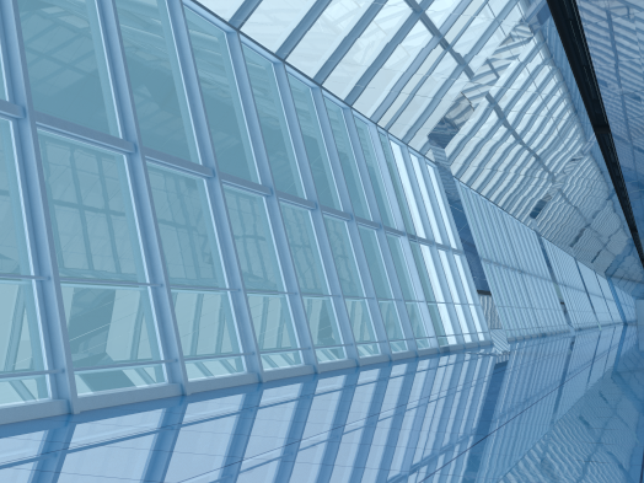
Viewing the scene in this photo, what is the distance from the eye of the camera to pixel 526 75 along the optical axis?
1336 cm

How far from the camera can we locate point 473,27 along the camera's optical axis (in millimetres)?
11243

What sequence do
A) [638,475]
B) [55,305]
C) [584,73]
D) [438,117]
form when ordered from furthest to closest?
1. [438,117]
2. [584,73]
3. [55,305]
4. [638,475]

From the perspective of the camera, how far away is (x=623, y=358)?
2201 centimetres

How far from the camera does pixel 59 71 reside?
39553 mm

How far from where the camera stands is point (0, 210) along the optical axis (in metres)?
39.4

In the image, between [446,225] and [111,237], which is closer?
[446,225]

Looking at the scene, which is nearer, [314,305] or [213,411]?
[213,411]

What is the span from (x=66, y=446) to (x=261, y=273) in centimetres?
2490

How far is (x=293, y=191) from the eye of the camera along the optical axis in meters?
32.8

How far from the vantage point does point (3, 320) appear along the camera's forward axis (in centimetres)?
3848

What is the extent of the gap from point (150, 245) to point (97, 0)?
257cm

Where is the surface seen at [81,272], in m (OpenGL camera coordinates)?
(-8.04, -0.96, -36.07)

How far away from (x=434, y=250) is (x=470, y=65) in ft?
29.3

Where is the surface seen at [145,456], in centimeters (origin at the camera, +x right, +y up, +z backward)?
(-96, -111, -608)

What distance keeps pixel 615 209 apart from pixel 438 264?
10.1 meters

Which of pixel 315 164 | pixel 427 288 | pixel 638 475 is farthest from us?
pixel 427 288

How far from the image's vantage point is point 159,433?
7124 mm

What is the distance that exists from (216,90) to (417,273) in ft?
52.2

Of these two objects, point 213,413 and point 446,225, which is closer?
point 213,413

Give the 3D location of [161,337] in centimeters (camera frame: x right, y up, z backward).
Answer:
(-147, -83, -1004)

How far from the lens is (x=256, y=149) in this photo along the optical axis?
1424 centimetres

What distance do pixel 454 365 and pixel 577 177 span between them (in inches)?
348
